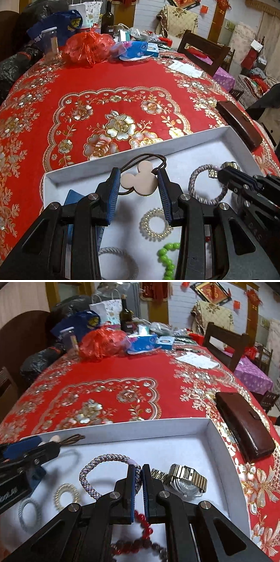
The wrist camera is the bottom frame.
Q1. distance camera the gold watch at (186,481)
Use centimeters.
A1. 12.9 cm

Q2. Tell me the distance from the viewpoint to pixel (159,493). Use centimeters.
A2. 7.4 cm

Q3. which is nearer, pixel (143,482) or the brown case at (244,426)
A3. pixel (143,482)

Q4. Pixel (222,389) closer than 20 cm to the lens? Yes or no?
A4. no

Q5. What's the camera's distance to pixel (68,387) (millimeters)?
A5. 348 mm

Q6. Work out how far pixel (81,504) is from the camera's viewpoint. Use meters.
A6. 0.132 m

